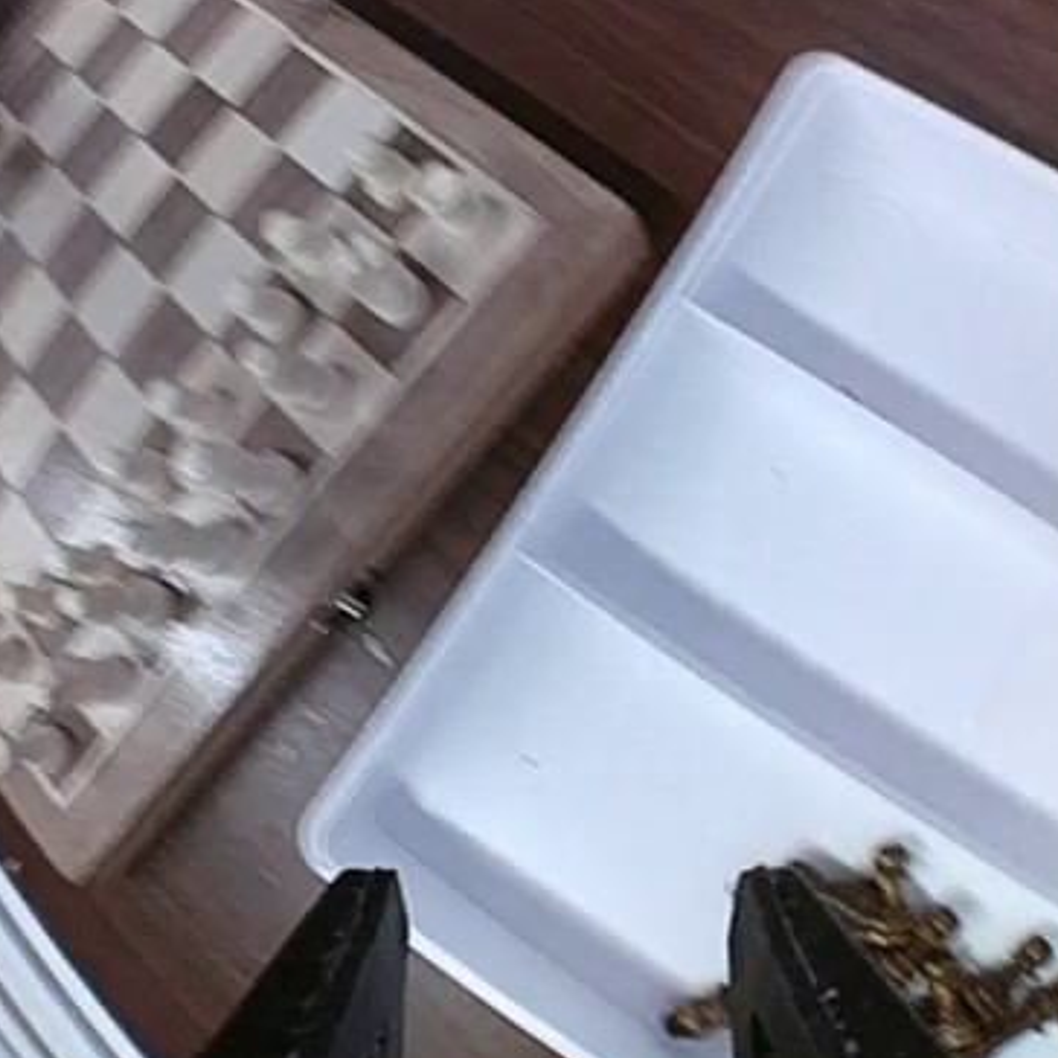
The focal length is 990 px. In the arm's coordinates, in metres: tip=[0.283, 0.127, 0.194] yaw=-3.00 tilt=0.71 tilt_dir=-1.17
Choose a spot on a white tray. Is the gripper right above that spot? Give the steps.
White tray: at (954, 530)
Spot straight below the gripper: (709, 750)
Offset right in the picture ≈ 0.073 m
Offset up in the picture ≈ 0.057 m
Picture right, in the arm's axes = (cos(yaw), sin(yaw)) = (cos(-3.00), sin(-3.00)) = (-0.990, -0.141)
Picture up, in the arm's axes = (-sin(yaw), cos(yaw)) = (0.141, -0.990)
Move = offset right × picture right + offset up × picture up = 0.073 × (-0.990, -0.141) + 0.057 × (0.141, -0.990) = (-0.064, -0.067) m
New position = tip + move = (0.283, 0.127) + (-0.064, -0.067) = (0.219, 0.060) m
Distance to move = √((-0.064)² + (-0.067)²) = 0.093 m
Lined up (within 0.02 m)? 0.093 ≥ 0.02, so no
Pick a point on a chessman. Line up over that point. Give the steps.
Chessman: at (975, 1010)
Spot straight below the gripper: (709, 750)
Offset right in the picture ≈ 0.074 m
Offset up in the picture ≈ -0.080 m
Picture right, in the arm's axes = (cos(yaw), sin(yaw)) = (cos(-3.00), sin(-3.00)) = (-0.990, -0.141)
Picture up, in the arm's axes = (-sin(yaw), cos(yaw)) = (0.141, -0.990)
Move = offset right × picture right + offset up × picture up = 0.074 × (-0.990, -0.141) + (-0.080) × (0.141, -0.990) = (-0.085, 0.069) m
New position = tip + move = (0.283, 0.127) + (-0.085, 0.069) = (0.198, 0.196) m
Distance to move = √((-0.085)² + 0.069²) = 0.109 m
Already lined up (within 0.02 m)? 0.109 ≥ 0.02, so no
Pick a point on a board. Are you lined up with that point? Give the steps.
Board: at (108, 312)
Spot straight below the gripper: (709, 750)
Offset right in the picture ≈ -0.194 m
Offset up in the picture ≈ 0.142 m
Picture right, in the arm's axes = (cos(yaw), sin(yaw)) = (cos(-3.00), sin(-3.00)) = (-0.990, -0.141)
Picture up, in the arm's axes = (-sin(yaw), cos(yaw)) = (0.141, -0.990)
Move = offset right × picture right + offset up × picture up = -0.194 × (-0.990, -0.141) + 0.142 × (0.141, -0.990) = (0.212, -0.113) m
New position = tip + move = (0.283, 0.127) + (0.212, -0.113) = (0.495, 0.014) m
Distance to move = √(0.212² + (-0.113)²) = 0.240 m
Lined up (within 0.02 m)? 0.240 ≥ 0.02, so no
